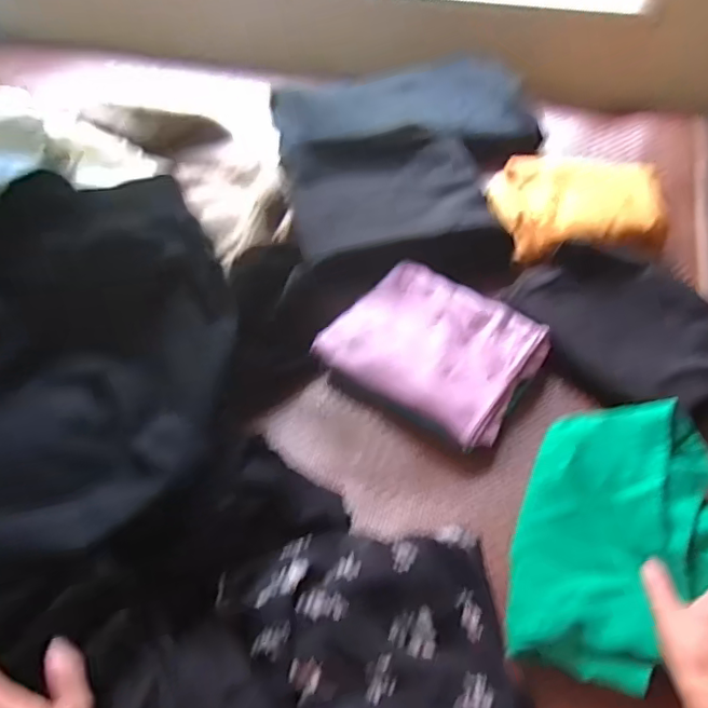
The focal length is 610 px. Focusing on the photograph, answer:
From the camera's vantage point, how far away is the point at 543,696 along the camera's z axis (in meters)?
0.489

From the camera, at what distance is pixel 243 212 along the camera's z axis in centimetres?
87.7

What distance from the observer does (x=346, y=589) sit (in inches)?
19.22

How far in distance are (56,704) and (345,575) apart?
0.221m

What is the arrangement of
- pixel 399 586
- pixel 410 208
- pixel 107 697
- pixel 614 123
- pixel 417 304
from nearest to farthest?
1. pixel 107 697
2. pixel 399 586
3. pixel 417 304
4. pixel 410 208
5. pixel 614 123

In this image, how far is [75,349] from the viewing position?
2.007ft

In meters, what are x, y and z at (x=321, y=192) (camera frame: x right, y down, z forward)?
(-0.036, -0.200, 0.796)

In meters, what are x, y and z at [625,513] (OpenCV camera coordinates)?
(0.251, 0.147, 0.522)

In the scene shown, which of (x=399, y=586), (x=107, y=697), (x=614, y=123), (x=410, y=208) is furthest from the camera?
(x=614, y=123)

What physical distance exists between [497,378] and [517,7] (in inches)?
30.31

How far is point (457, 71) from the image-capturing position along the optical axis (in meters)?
0.977

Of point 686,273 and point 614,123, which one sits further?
point 614,123

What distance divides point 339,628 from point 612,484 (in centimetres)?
28.4

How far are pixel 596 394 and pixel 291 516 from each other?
1.183 ft

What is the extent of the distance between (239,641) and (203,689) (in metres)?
0.050

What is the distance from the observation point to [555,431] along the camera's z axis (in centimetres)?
60.9

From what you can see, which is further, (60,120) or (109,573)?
(60,120)

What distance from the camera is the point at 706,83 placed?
919 mm

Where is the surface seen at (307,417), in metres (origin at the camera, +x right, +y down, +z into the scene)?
(-0.048, 0.072, 0.679)

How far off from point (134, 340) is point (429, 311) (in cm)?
31.0

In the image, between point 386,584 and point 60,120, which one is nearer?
point 386,584

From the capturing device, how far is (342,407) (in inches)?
27.13

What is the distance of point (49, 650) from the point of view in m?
0.463
